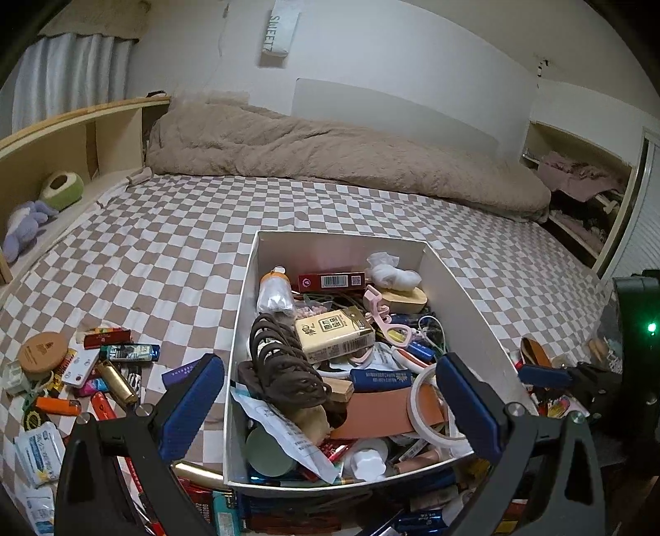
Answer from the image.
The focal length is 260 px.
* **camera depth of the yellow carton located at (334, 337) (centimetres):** 24.0
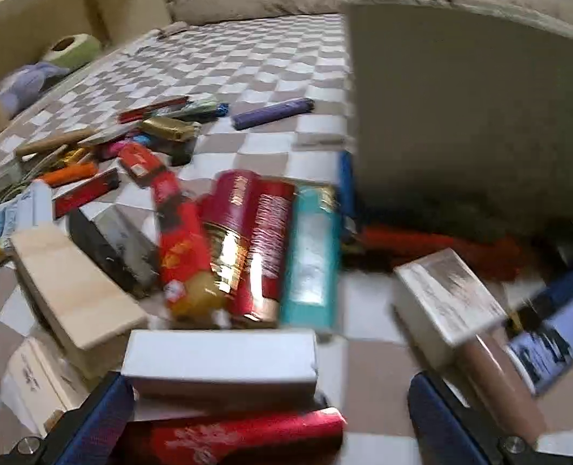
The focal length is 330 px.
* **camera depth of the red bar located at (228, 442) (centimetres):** 8.5
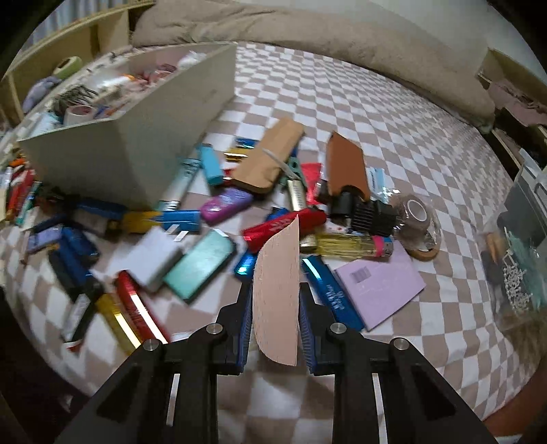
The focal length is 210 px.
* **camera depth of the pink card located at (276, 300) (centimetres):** 10.8
